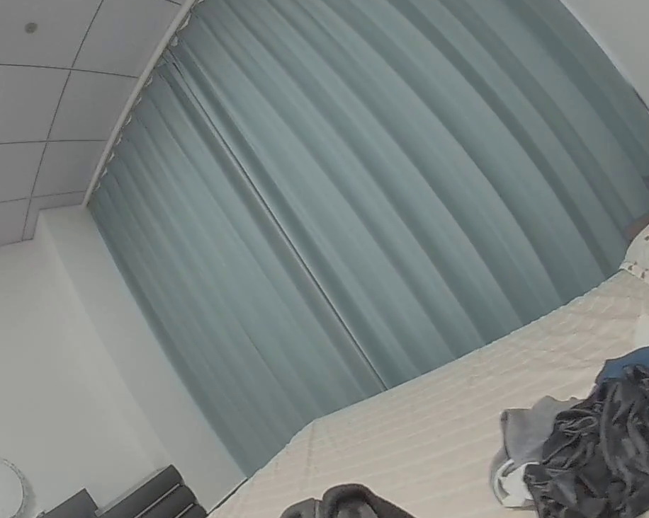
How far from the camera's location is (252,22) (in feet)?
6.231

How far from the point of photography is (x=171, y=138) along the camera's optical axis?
7.717 ft

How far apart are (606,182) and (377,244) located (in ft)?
3.426

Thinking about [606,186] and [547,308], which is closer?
[606,186]

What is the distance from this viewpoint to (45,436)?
2099 millimetres

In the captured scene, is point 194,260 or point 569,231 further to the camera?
point 194,260

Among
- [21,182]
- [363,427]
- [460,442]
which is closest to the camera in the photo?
[460,442]

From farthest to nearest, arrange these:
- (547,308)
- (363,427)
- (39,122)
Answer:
(39,122), (547,308), (363,427)

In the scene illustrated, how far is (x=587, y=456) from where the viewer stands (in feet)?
1.175

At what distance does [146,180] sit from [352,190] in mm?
1655

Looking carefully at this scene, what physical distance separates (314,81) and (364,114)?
0.333m

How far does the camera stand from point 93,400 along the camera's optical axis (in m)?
2.507

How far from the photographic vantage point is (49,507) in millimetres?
1818

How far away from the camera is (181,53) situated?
2.194 meters

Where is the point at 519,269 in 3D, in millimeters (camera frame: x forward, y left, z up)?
(1480, -840, -27)

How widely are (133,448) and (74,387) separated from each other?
69.2cm

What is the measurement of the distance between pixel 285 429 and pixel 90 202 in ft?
8.725

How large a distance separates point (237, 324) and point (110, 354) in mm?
1139

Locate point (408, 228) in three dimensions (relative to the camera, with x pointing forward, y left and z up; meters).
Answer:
(1.696, -0.388, 0.143)

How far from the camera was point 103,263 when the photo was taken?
2.901 meters

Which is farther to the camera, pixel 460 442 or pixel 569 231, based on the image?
pixel 569 231

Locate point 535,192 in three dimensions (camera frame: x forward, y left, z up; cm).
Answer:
(140.4, -86.5, 29.4)

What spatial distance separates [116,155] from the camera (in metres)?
2.720
